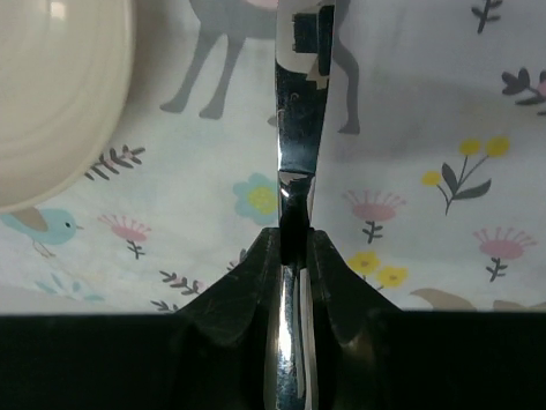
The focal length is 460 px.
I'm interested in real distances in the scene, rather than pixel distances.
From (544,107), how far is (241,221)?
12.4cm

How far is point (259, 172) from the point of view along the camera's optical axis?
182mm

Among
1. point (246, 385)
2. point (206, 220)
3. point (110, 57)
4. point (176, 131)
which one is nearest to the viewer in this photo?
point (246, 385)

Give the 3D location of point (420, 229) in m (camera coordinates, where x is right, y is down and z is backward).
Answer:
(0.061, 0.010, -0.187)

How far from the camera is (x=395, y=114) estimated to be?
0.509 ft

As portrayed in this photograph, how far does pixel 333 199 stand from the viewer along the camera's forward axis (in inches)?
7.25

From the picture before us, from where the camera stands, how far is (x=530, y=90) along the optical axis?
0.14 meters

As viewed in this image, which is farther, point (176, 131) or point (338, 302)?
point (176, 131)

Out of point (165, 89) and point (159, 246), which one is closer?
point (165, 89)

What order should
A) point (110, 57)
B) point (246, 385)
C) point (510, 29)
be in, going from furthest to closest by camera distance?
point (110, 57), point (510, 29), point (246, 385)

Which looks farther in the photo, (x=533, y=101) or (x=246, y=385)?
(x=533, y=101)

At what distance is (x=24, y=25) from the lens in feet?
0.51

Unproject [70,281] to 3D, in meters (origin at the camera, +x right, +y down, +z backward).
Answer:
(-0.108, 0.040, -0.250)

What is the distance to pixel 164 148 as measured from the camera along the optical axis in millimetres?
182

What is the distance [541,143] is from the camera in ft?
0.50

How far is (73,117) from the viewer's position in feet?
0.57

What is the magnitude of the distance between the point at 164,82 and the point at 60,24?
3.9 centimetres

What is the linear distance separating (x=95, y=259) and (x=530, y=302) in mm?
210

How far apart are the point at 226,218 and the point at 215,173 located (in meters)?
0.02

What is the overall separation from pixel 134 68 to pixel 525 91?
13.4 cm

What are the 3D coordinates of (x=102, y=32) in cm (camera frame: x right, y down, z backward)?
(-5.7, -5.7, -15.0)

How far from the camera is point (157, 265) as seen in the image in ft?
0.75

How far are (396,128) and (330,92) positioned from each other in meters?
0.03
